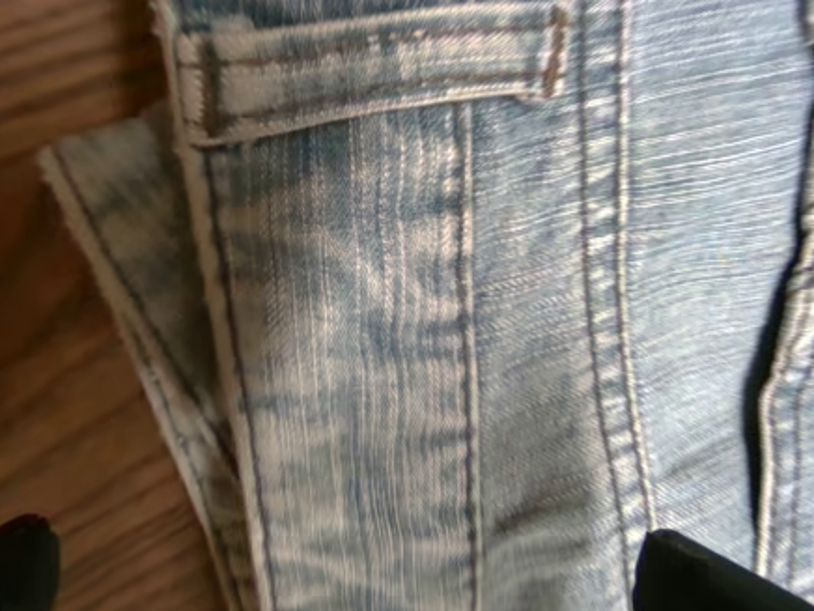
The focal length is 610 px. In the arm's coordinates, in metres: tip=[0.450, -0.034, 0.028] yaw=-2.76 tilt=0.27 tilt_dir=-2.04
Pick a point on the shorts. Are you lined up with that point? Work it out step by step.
Shorts: pixel (501, 372)
Going straight down, the gripper lands at: (314, 450)
Gap right in the image ≈ 0.040 m
Gap up in the image ≈ 0.015 m
Image right, in the arm's axes = (cos(yaw), sin(yaw)) = (cos(-2.76), sin(-2.76)) = (-0.928, -0.372)
Image up, in the arm's axes = (-sin(yaw), cos(yaw)) = (0.372, -0.928)
Move = gap right * image right + gap up * image up = 0.040 * (-0.928, -0.372) + 0.015 * (0.372, -0.928) = (-0.032, -0.029) m
Goal = tip + move = (0.450, -0.034) + (-0.032, -0.029) = (0.418, -0.063) m
Distance to move = sqrt((-0.032)^2 + (-0.029)^2) = 0.043 m
Lined up (within 0.02 m)? 0.043 >= 0.02, so no
